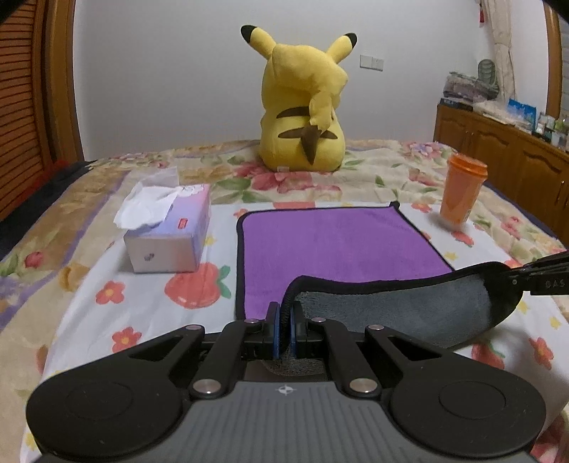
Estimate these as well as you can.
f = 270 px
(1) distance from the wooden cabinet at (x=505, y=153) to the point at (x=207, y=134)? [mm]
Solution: Around 1798 mm, point to point.
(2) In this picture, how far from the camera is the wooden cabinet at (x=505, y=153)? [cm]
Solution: The depth is 104.2 cm.
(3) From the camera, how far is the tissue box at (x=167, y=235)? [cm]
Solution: Depth: 28.0 cm.
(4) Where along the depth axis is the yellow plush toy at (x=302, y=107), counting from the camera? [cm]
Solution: 59.8 cm from the camera.
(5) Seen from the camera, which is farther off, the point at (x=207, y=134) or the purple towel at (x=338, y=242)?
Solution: That's the point at (x=207, y=134).
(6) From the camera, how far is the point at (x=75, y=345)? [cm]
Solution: Roughly 19.4 cm.
